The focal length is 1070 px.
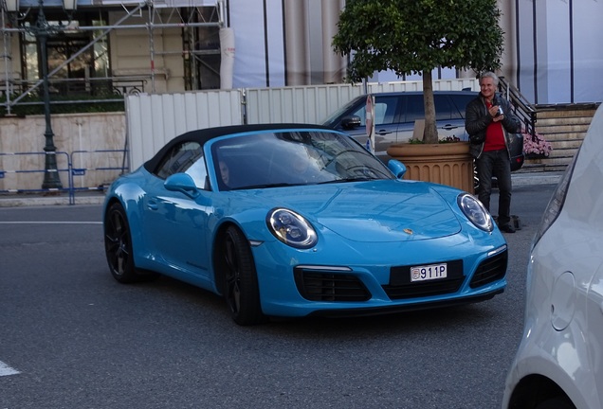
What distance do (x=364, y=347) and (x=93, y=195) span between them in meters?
15.4

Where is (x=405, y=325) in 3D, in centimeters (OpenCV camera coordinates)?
(68, 79, 703)

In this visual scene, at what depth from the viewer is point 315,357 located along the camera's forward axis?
20.6 ft

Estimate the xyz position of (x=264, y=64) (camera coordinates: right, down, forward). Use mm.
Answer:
(-908, -3391, 26000)

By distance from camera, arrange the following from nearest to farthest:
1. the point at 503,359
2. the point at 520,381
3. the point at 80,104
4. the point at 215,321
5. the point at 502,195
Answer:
1. the point at 520,381
2. the point at 503,359
3. the point at 215,321
4. the point at 502,195
5. the point at 80,104

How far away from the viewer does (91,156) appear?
22.7 m

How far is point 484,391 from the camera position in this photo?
5.36m

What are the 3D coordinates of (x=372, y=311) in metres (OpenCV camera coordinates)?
(0.43, 0.66, 6.54)

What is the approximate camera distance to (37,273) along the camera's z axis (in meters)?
10.2

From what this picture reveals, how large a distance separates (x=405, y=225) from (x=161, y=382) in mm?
1882

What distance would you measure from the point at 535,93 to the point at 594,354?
83.3 ft

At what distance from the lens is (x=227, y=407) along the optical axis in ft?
17.3

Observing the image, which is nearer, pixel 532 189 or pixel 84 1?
pixel 532 189

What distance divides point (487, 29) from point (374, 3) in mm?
1409

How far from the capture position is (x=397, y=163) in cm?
845

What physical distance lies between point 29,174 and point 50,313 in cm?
1503

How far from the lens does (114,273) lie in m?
9.48

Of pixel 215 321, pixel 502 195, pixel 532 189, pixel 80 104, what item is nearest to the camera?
pixel 215 321

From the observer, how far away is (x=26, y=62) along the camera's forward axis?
2661 cm

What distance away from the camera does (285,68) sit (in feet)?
86.1

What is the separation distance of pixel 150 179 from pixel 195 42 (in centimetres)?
1778

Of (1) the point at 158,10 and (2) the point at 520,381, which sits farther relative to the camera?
(1) the point at 158,10

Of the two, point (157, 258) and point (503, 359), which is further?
point (157, 258)
